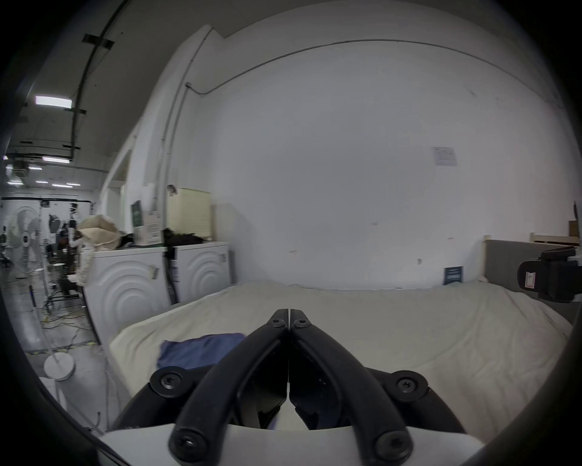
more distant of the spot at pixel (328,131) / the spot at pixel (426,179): the spot at pixel (328,131)
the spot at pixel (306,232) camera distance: 1.35 m
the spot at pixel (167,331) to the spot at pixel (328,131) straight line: 1.67 m
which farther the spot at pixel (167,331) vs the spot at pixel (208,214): the spot at pixel (208,214)
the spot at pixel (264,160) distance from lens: 1.49 m
